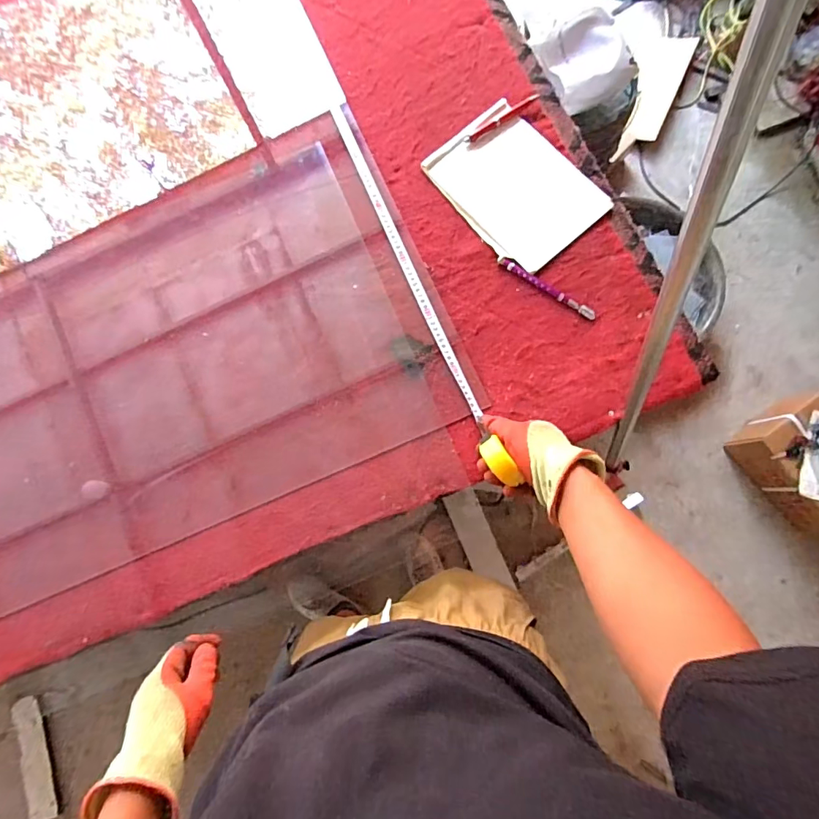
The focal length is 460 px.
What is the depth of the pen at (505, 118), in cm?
74.9
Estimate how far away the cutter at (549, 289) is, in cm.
69.9
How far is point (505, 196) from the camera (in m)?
0.72
